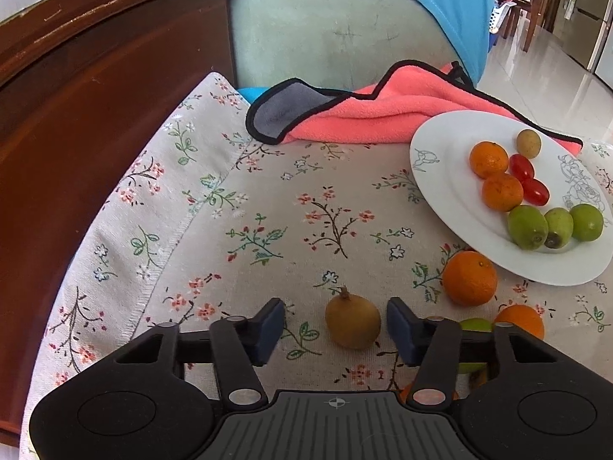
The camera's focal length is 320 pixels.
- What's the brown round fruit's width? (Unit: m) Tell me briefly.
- Around 0.030 meters, I'd say.
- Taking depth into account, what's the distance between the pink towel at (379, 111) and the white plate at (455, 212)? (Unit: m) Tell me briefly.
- It comes to 0.118 meters.
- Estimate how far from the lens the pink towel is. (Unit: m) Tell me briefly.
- 0.263 meters.
